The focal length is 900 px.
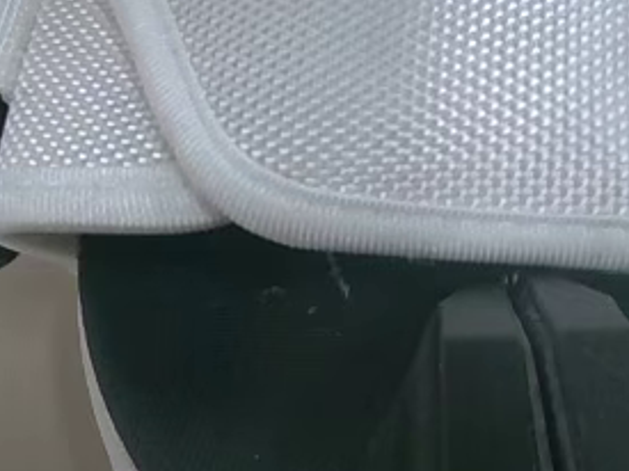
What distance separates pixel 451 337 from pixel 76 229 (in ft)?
0.186

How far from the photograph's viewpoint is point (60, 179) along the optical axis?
0.367 ft

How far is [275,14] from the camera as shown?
0.112 meters

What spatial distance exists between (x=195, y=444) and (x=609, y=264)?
4.9 centimetres

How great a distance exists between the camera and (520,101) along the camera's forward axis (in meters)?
0.100

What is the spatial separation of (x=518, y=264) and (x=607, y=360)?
28 millimetres

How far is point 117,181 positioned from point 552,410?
65mm

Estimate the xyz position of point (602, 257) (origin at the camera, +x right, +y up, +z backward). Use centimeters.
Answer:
(3.1, -0.2, -9.3)

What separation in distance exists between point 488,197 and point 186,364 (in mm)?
39

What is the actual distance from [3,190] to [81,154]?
11mm

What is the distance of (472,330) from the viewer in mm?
71

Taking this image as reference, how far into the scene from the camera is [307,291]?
10.2cm

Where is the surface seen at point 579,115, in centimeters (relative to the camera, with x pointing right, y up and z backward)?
(3.0, 1.4, -9.9)

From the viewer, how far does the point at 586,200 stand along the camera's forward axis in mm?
94

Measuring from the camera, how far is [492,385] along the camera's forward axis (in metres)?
0.065

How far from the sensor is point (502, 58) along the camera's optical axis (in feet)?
0.338

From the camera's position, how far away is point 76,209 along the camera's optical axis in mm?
110

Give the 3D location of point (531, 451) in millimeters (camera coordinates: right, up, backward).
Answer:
(15, -15, -60)
